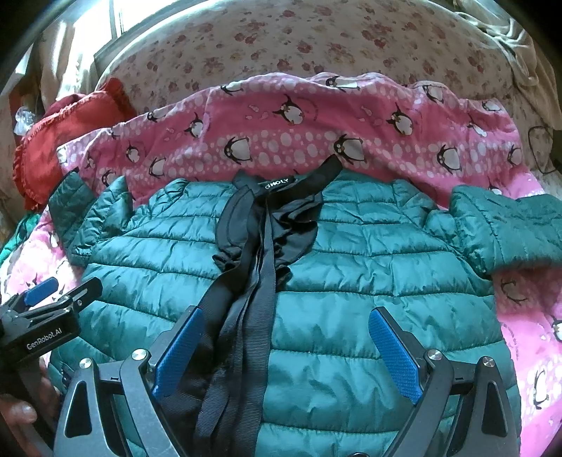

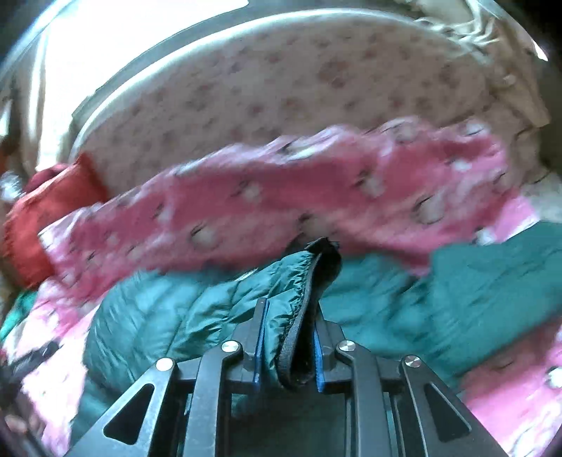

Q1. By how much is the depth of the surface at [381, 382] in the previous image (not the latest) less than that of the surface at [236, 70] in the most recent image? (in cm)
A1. 20.0

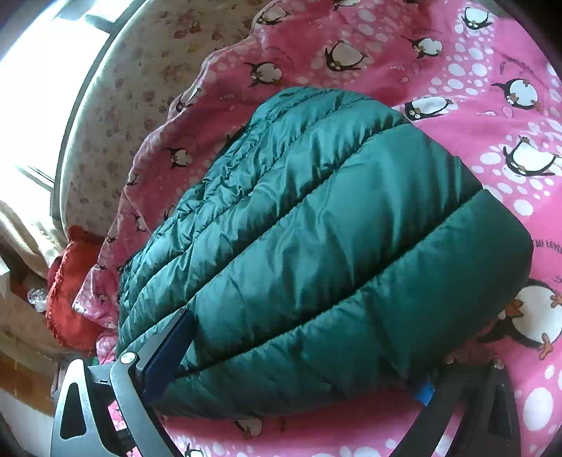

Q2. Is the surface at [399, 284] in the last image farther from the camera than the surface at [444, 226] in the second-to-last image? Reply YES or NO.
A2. NO

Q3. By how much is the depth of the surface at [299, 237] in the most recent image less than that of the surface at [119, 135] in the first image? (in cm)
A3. 28.1

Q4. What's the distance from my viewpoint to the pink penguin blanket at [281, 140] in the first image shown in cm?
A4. 33.4

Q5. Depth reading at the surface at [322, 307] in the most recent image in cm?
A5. 7.1

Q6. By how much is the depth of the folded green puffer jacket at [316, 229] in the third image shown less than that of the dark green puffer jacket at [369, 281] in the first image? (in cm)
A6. 8.6

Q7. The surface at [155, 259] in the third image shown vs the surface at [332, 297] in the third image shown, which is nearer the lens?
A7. surface at [332, 297] in the third image shown

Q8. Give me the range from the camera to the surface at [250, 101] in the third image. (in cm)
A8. 24.7

